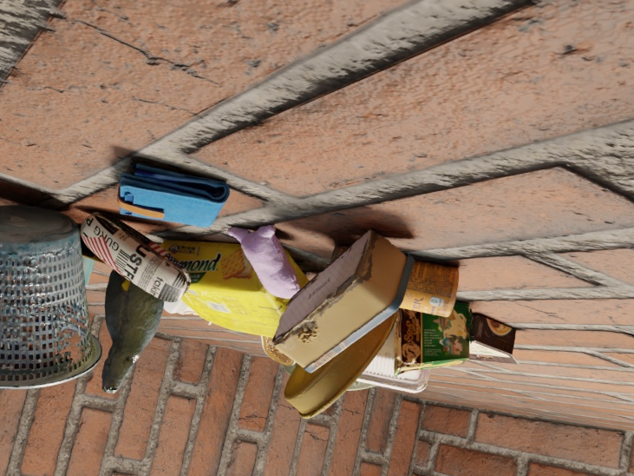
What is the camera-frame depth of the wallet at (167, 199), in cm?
81.2
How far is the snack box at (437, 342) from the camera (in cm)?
114.6
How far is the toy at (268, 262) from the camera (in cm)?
95.1
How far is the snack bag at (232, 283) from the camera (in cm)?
110.7
